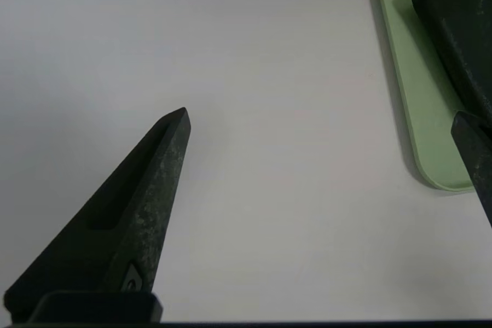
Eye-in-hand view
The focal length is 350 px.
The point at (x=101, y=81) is 0 cm above the table.
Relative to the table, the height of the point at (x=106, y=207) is 22 cm.
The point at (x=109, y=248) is 23 cm above the table.
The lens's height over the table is 30 cm.
